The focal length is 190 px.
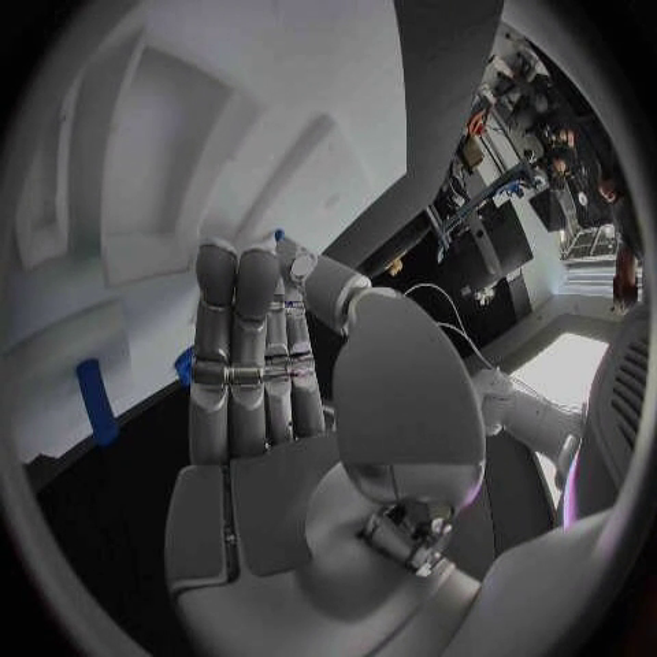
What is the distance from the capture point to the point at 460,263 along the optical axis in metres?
0.94

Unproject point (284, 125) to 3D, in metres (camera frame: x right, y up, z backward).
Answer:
(-0.017, 0.072, -0.062)

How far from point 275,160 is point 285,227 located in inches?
2.35

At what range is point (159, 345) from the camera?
132mm

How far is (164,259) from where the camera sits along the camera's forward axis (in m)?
0.07

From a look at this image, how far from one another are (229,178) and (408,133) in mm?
160

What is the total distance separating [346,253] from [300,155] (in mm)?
323

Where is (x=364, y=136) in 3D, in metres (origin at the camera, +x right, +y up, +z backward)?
(0.028, 0.103, -0.096)

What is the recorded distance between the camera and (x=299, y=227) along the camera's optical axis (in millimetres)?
152

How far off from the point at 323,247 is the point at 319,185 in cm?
12.9

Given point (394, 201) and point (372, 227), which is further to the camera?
point (372, 227)

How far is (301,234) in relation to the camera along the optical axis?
0.547 ft

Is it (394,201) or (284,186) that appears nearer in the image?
(284,186)

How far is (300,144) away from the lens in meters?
0.08

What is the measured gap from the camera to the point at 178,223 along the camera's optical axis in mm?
66

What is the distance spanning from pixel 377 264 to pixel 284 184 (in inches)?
51.71

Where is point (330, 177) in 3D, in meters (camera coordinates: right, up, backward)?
(0.006, 0.087, -0.116)

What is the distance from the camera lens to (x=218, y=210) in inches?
3.11

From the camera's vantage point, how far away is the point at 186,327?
0.15 metres

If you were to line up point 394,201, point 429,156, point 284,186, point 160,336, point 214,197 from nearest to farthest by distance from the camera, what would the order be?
point 214,197
point 284,186
point 160,336
point 429,156
point 394,201

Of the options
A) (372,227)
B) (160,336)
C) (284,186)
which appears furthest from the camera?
(372,227)

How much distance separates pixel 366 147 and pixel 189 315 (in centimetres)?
18.4

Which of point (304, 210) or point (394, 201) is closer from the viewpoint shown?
point (304, 210)
